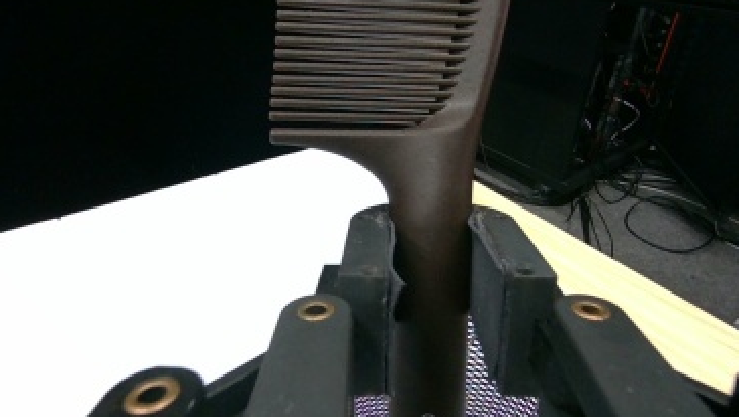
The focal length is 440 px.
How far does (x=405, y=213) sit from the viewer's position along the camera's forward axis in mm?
89

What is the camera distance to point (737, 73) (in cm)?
118.1

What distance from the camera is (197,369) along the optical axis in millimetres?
239

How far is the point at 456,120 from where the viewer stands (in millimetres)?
83

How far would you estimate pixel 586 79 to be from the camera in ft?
4.147

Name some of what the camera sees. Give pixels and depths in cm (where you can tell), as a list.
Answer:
- dark brown plastic comb (424, 126): 8.5 cm
- cup (495, 407)

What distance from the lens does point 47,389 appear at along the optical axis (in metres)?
0.233

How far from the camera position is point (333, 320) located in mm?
65

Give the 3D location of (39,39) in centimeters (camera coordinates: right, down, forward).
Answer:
(-23.1, -11.9, 32.2)

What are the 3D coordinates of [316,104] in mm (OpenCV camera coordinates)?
(-10, -21, 88)

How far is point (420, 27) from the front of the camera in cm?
8.4

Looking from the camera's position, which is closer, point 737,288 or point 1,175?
point 1,175

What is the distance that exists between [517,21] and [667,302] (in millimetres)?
1286

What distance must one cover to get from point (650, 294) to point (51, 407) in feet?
1.205

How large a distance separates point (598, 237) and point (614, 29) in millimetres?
673

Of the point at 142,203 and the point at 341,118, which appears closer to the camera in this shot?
the point at 341,118

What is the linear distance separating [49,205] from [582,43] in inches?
51.91

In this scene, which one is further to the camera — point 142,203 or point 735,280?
point 735,280
